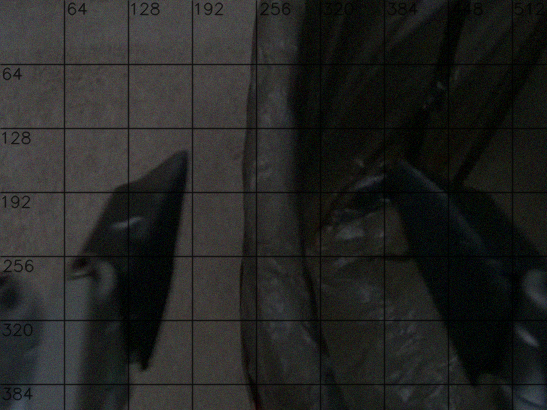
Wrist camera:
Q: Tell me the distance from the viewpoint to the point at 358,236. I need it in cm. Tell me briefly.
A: Looks like 33.2cm.
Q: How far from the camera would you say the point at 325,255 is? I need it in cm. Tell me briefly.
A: 32.9cm, roughly.
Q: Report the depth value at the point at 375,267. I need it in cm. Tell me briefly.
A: 32.9cm.
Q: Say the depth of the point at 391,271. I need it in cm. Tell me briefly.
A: I'd estimate 32.8cm.
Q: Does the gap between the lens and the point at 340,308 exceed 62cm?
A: no
